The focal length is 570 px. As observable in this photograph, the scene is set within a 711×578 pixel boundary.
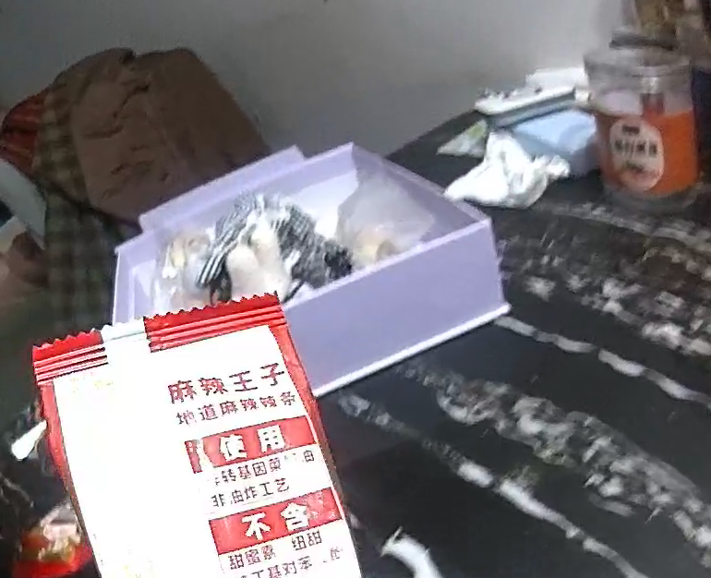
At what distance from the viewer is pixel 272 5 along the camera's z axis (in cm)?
87.7

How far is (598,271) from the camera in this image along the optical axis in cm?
34.5

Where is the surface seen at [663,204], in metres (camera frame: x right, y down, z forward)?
(0.233, -0.077, 0.385)

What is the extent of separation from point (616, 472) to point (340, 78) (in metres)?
0.80

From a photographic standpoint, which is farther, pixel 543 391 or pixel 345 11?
pixel 345 11

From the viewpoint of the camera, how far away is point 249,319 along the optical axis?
0.13 m

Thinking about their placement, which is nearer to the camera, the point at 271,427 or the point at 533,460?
the point at 271,427

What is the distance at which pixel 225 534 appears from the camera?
0.10 m

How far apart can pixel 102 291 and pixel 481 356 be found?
72.0 cm

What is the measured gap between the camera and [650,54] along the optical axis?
14.86 inches

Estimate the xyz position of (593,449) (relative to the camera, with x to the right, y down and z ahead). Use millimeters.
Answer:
(109, 64, 233)

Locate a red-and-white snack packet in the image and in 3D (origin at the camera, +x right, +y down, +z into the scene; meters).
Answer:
(226,572), at (-0.024, 0.053, 0.095)

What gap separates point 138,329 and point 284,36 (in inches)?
35.82

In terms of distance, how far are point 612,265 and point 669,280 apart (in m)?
0.04

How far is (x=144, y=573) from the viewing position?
0.09 meters

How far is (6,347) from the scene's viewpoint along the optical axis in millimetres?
973

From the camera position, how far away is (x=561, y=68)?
2.038ft

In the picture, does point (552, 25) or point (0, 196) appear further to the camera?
point (0, 196)
